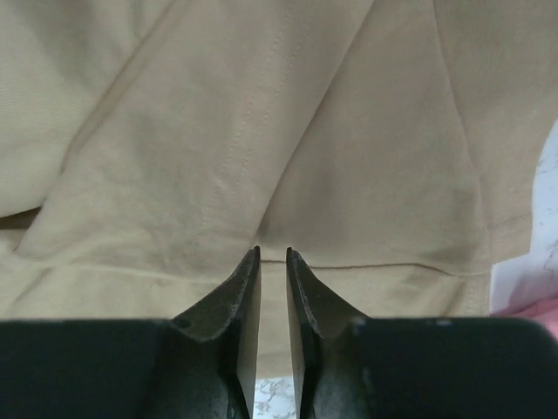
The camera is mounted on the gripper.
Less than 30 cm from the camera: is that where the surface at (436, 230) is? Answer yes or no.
Yes.
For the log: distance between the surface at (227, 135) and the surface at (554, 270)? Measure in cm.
17.9
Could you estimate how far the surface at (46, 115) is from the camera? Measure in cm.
13.2
